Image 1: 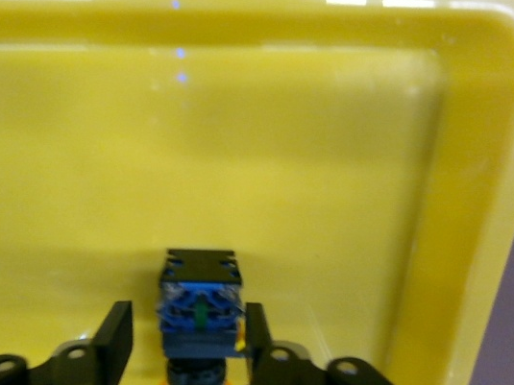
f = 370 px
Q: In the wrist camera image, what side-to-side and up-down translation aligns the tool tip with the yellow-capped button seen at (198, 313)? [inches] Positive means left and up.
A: (-0.2, 0.3)
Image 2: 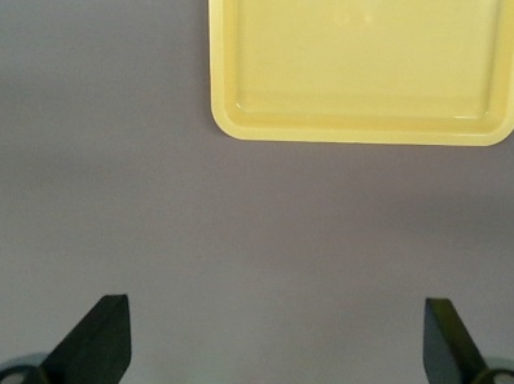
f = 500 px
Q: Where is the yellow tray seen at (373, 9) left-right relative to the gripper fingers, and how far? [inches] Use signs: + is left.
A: -3.0
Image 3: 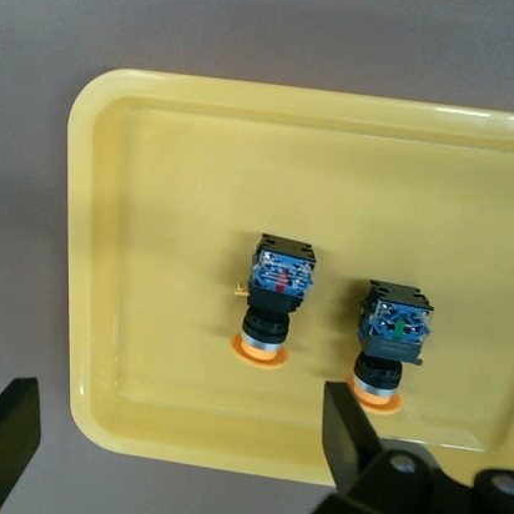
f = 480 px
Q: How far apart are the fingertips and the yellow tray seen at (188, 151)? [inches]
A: 6.4
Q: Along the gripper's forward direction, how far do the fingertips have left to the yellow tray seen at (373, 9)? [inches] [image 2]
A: 15.5
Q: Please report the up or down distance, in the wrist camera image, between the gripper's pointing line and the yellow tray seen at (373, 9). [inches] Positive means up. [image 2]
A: 5.6
